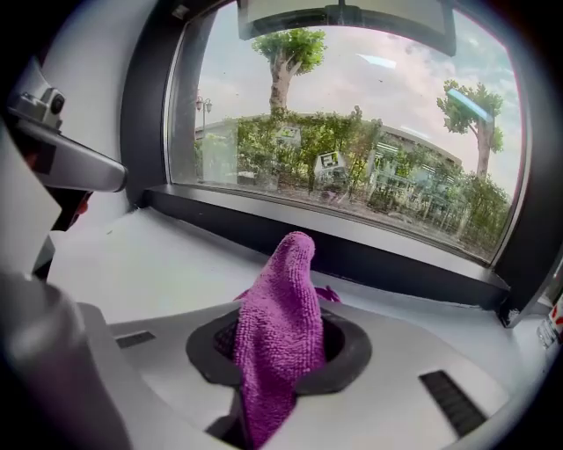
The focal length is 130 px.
Input: Compute the depth of the cloth at (280,330) in camera coordinates. In inches, please.
Output: 2.2 inches.
Input: How far does the cloth at (280,330) sit from the surface at (233,209)? In inches, please.
Output: 5.8 inches.
Input: In terms of distance to the camera, which is greater: the surface at (220,112) or the surface at (317,240)?
Output: The surface at (220,112).
Input: Measure how far the surface at (318,286) and the surface at (352,148) are from each other. In inches, please.
Output: 7.7 inches.
